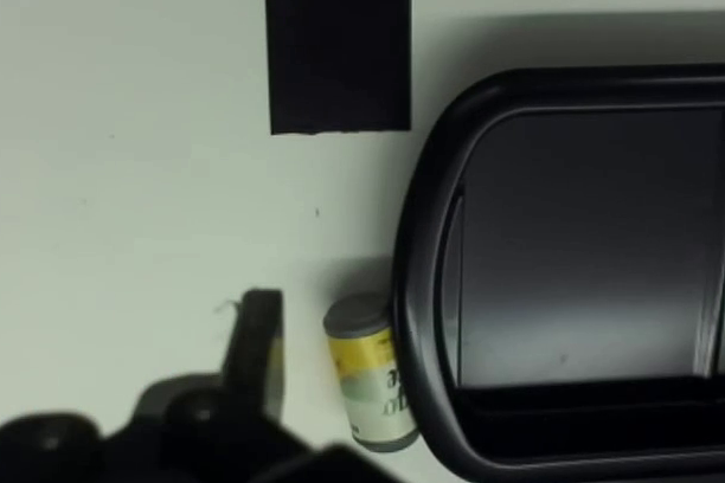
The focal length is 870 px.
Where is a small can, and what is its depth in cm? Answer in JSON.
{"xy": [355, 322], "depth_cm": 30.6}
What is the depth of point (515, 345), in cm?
33.6
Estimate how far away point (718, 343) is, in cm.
34.6
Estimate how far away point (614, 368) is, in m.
0.344
